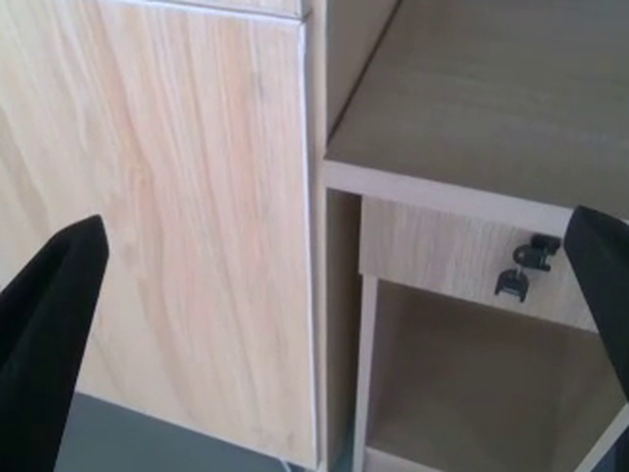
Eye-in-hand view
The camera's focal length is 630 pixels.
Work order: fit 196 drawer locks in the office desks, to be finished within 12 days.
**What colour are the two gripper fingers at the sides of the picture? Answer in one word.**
Black

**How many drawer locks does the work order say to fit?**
The work order says to fit 196 drawer locks.

**If you measured straight from the cabinet at (142, 132) to the spot at (459, 364) with a ruler, what would you get (centimeters)? Format: JSON**
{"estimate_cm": 64.2}

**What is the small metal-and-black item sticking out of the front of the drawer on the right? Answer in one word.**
Key

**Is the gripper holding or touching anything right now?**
No, the gripper is open and isn't holding anything.

